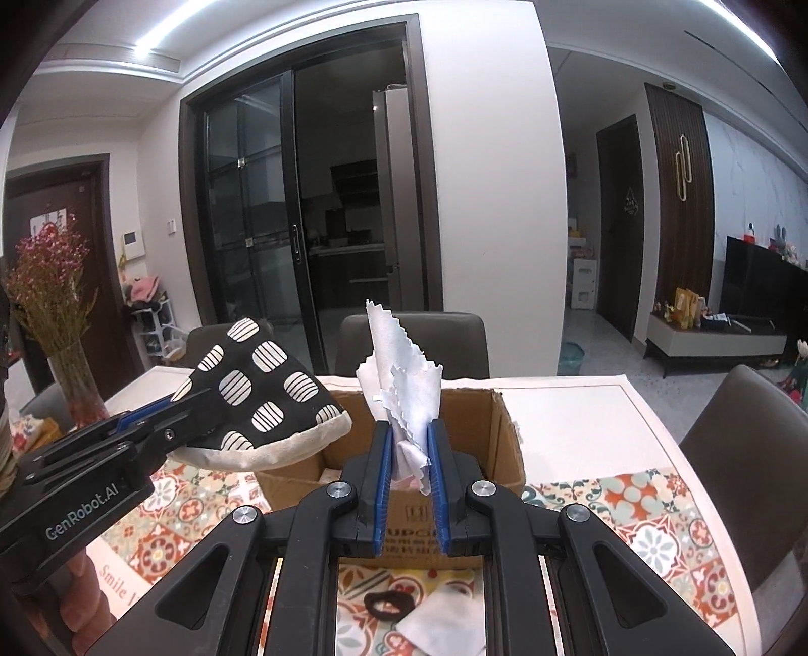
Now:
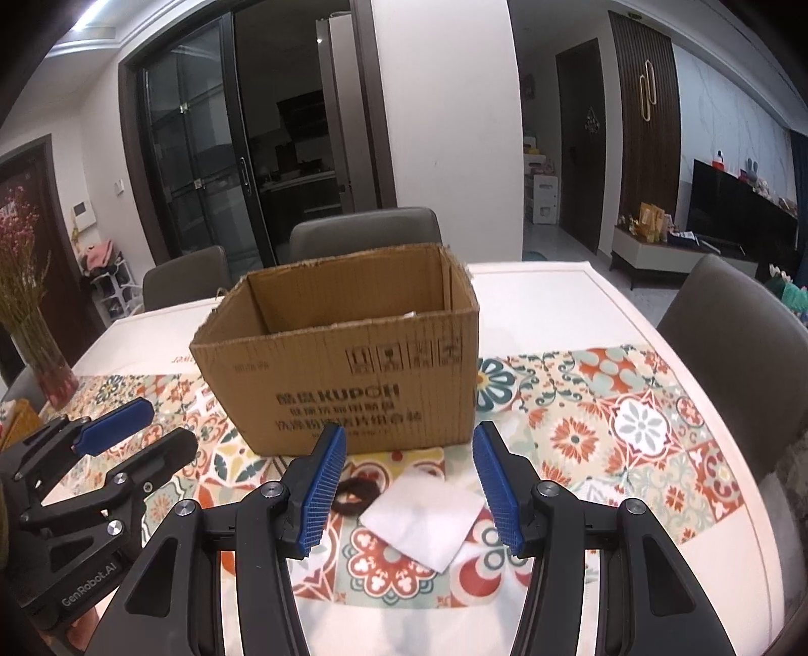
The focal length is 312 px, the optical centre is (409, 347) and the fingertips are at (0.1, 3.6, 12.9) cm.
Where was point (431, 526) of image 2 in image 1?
[456, 637]
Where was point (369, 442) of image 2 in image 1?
[410, 563]
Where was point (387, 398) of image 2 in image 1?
[433, 538]
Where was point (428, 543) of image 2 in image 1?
[452, 650]
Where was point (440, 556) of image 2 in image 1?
out of view
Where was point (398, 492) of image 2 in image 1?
[430, 607]
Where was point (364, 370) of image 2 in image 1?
[419, 519]
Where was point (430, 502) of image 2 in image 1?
[457, 619]
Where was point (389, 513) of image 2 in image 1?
[420, 624]
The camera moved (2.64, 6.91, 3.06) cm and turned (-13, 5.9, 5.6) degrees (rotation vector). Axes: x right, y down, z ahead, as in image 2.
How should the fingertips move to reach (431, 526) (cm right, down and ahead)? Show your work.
In image 1: (456, 637)
Lens distortion: too large to triangulate
Estimated depth ≈ 22.3 cm
Right of the camera ≈ 1.8 cm
Down from the camera ≈ 14.5 cm
From the fingertips = (right, down, depth) - fingertips = (1.8, 14.5, 22.3) - (0.1, 3.6, 12.9) = (1.7, 10.9, 9.4) cm
Between the fingers? no
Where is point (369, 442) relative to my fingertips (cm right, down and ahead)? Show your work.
In image 1: (410, 563)
Lens distortion: too large to triangulate
Estimated depth ≈ 28.0 cm
Right of the camera ≈ -3.7 cm
Down from the camera ≈ 8.8 cm
From the fingertips = (right, down, depth) - fingertips = (-3.7, 8.8, 28.0) - (0.1, 3.6, 12.9) = (-3.8, 5.2, 15.1) cm
Between the fingers? no
